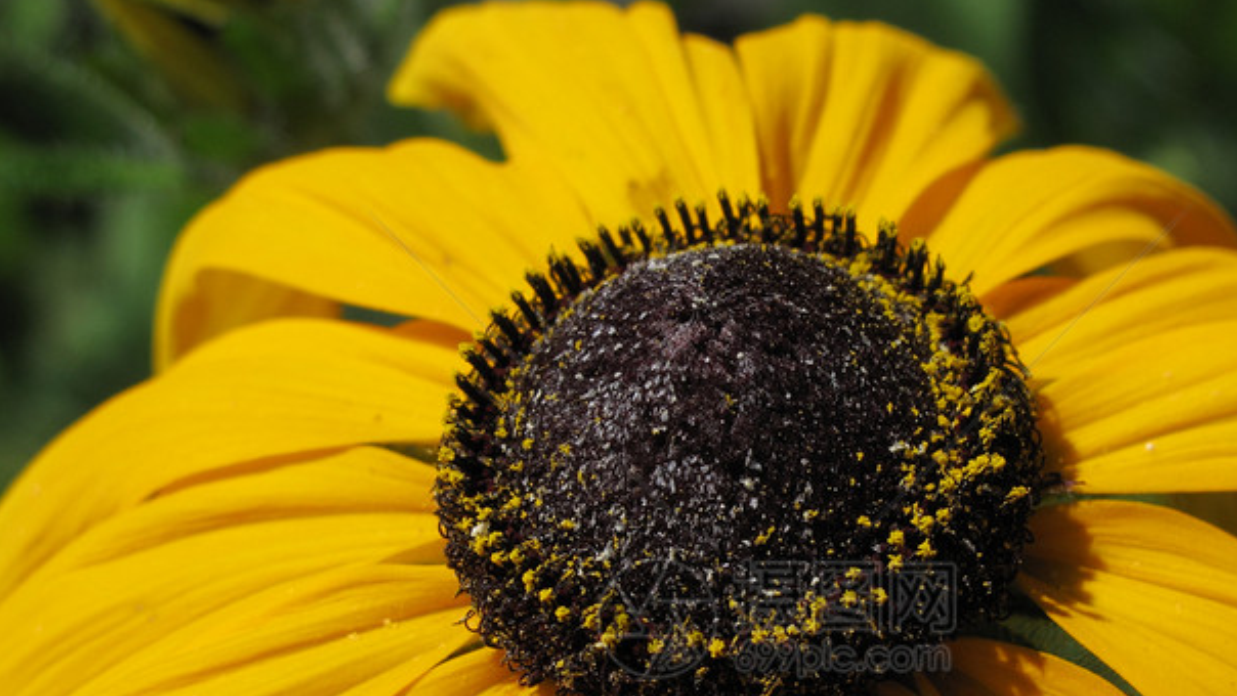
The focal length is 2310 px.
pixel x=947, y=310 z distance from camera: 8.3cm
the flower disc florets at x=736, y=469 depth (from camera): 7.7cm
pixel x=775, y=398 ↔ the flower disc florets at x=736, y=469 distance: 0.3cm
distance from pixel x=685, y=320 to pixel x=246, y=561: 1.9cm
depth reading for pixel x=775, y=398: 7.7cm
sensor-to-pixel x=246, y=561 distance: 8.6cm
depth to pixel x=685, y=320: 7.9cm
